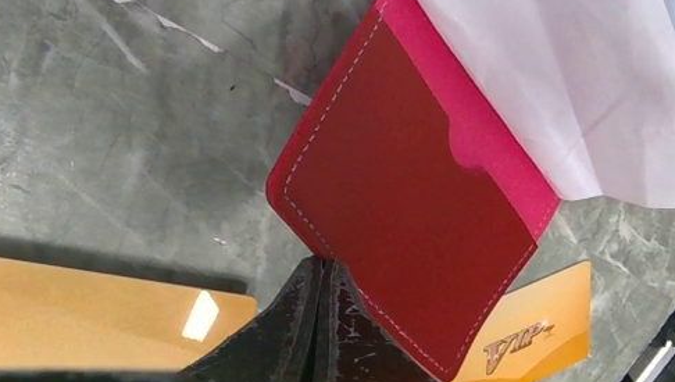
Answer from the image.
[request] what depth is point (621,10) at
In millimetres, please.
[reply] 136
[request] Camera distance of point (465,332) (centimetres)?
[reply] 18.3
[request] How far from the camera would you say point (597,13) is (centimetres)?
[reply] 13.9
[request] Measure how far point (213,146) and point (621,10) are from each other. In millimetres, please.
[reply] 108
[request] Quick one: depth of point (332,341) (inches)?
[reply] 3.6
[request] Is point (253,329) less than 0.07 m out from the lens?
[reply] no
